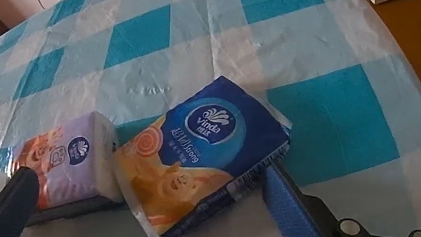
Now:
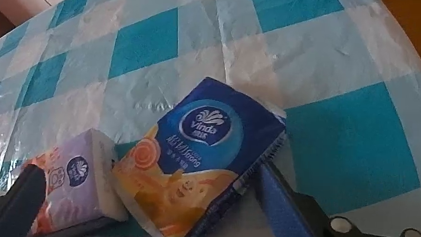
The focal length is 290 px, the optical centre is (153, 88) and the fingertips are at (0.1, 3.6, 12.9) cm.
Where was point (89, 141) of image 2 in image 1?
[91, 123]
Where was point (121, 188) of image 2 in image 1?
[119, 171]
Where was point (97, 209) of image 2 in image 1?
[94, 188]
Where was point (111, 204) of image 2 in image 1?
[108, 184]
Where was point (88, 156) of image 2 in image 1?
[90, 136]
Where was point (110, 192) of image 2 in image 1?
[108, 173]
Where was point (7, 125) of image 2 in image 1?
[5, 114]
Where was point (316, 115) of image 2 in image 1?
[296, 95]
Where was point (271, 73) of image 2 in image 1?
[255, 59]
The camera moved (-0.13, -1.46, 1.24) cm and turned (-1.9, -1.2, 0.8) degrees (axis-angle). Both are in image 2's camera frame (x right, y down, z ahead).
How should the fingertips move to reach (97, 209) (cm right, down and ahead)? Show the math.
In image 1: (94, 188)
Lens distortion: too large to triangulate
Estimated depth ≈ 12.2 cm
Right of the camera ≈ -2.6 cm
Down from the camera ≈ 5.5 cm
Offset = (right, down, depth) - fingertips = (-2.6, 5.5, 12.2) - (0.1, 3.6, 12.9) = (-2.7, 1.9, -0.7) cm
Is that point where the fingertips would close? maybe
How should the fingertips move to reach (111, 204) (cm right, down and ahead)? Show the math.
In image 1: (108, 184)
Lens distortion: too large to triangulate
Estimated depth ≈ 12.9 cm
Right of the camera ≈ -2.0 cm
Down from the camera ≈ 5.5 cm
Offset = (right, down, depth) - fingertips = (-2.0, 5.5, 12.9) - (0.1, 3.6, 12.9) = (-2.1, 1.9, 0.0) cm
Is that point where the fingertips would close? no
